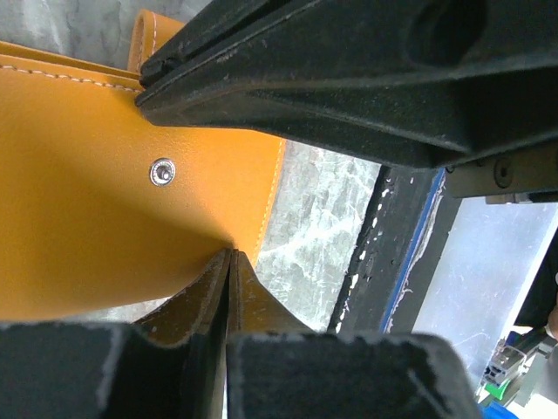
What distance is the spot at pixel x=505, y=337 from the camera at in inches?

26.2

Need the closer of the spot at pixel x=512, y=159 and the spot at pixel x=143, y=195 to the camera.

spot at pixel x=512, y=159

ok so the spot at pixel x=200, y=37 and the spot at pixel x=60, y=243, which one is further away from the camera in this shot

spot at pixel x=60, y=243

